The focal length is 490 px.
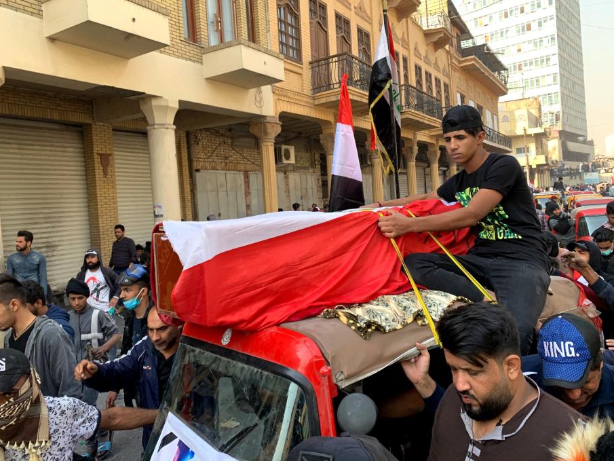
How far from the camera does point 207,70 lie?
1174cm

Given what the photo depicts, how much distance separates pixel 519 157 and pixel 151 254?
74.7 metres

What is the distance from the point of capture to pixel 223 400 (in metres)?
2.28

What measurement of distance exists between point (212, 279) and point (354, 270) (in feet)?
2.64

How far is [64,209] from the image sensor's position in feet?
38.4

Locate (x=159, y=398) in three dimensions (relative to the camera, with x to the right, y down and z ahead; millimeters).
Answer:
(-957, 1085, 3198)

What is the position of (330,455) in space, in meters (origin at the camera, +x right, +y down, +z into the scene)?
(0.06, 0.62, 1.36)

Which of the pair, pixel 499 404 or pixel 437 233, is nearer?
pixel 499 404

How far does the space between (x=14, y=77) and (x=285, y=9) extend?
8611 millimetres

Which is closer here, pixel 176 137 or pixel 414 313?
pixel 414 313

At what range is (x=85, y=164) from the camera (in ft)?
39.7

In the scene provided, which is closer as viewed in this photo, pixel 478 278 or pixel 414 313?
pixel 414 313

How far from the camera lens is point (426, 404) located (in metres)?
2.12

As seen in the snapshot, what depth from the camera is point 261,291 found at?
2221 millimetres

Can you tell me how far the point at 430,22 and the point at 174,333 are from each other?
28392 millimetres

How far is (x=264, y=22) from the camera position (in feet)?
44.6

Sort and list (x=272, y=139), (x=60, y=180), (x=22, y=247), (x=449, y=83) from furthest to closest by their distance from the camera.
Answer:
(x=449, y=83), (x=272, y=139), (x=60, y=180), (x=22, y=247)

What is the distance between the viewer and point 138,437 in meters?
5.44

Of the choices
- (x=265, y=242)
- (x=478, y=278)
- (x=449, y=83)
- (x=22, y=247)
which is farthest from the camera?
(x=449, y=83)

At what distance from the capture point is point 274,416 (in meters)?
1.98

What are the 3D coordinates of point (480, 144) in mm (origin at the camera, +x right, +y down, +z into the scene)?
(1050, -521, 2986)

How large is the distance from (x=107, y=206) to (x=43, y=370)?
9.44 m

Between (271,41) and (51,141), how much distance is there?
251 inches
